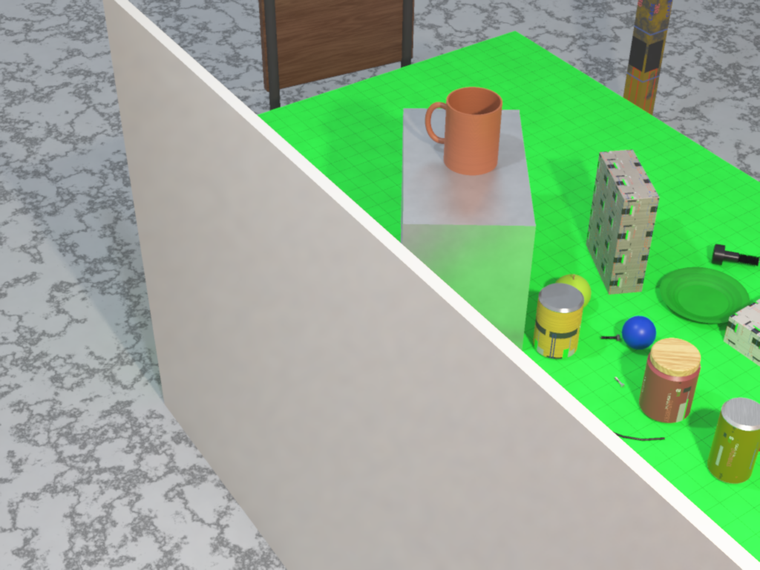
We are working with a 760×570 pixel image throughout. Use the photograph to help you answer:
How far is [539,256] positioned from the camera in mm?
2182

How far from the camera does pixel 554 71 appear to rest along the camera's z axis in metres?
2.719

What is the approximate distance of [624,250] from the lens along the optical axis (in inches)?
80.18

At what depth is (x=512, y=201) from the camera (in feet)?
6.130

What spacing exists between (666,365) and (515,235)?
30.2 centimetres

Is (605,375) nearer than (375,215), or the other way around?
(605,375)

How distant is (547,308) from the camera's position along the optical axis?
6.246 feet

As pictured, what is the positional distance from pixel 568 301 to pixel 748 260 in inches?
17.12

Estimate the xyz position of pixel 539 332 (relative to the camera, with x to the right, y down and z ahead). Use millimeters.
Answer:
(263, 78, 1946)

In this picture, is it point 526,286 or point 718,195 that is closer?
point 526,286

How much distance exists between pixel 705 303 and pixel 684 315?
0.219ft

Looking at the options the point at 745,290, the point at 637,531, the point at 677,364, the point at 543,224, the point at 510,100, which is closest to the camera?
the point at 637,531

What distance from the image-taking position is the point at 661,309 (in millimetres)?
2066

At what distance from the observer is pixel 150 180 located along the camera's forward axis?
2367 mm

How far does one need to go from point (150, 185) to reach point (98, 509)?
0.769m

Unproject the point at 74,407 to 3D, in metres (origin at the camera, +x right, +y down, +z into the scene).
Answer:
(-0.746, 0.300, 2.888)

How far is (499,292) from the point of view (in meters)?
1.903
